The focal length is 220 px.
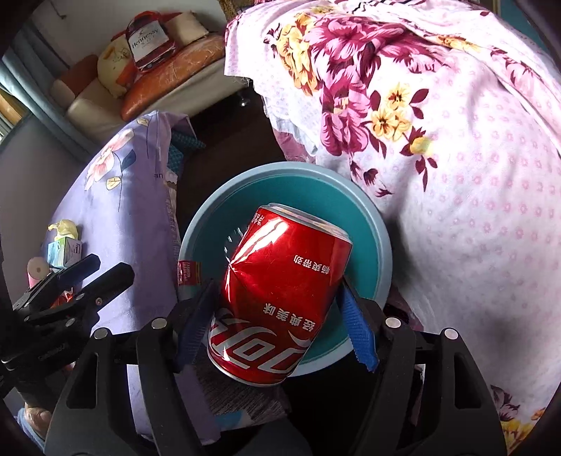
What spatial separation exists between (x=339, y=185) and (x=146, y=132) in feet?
1.31

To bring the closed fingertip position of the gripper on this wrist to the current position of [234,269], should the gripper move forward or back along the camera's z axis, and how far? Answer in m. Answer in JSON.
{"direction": "back", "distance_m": 0.026}

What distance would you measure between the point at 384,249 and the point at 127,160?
1.339 ft

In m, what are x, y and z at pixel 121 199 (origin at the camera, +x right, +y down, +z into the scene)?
(-0.227, -0.040, 0.255)

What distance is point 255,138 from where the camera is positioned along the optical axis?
0.99 metres

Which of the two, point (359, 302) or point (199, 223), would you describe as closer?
point (359, 302)

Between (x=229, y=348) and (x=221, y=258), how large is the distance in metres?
0.21

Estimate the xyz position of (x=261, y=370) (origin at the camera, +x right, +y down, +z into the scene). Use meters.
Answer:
(-0.008, 0.071, 0.088)

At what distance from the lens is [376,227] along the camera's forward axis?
19.7 centimetres

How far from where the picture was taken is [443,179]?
0.11 metres

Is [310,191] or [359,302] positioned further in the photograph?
[310,191]

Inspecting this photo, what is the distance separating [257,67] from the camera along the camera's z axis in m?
0.33

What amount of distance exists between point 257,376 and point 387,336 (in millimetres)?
64

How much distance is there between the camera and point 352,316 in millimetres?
89

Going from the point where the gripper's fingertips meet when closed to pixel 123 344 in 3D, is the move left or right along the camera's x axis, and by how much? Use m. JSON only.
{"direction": "left", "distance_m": 0.063}

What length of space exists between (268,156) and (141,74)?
968 millimetres

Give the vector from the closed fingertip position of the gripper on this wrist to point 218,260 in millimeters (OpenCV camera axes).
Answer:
(-82, 10, 158)

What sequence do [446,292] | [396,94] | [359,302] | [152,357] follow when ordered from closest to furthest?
[152,357], [359,302], [396,94], [446,292]

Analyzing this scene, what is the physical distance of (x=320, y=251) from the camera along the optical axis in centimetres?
10.0

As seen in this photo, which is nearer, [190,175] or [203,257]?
[203,257]

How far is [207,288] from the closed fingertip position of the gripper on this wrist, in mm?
45

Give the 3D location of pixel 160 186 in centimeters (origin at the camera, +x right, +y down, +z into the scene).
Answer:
(-20.4, -7.1, 33.6)

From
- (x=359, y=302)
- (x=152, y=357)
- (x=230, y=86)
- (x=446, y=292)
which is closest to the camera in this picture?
(x=152, y=357)

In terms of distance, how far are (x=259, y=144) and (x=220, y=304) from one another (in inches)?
37.64

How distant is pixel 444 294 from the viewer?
0.15 metres

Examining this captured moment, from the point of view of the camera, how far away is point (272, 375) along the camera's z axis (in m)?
0.09

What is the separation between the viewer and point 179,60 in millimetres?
771
